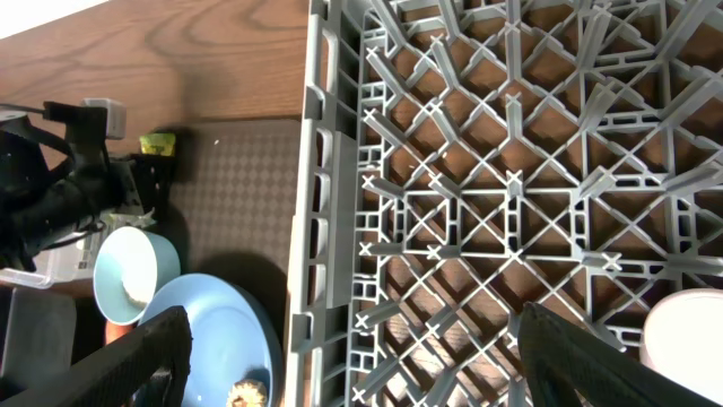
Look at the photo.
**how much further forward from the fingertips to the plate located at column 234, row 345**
Around 24.1 centimetres

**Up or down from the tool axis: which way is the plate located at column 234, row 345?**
Down

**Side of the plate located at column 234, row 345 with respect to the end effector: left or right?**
Left

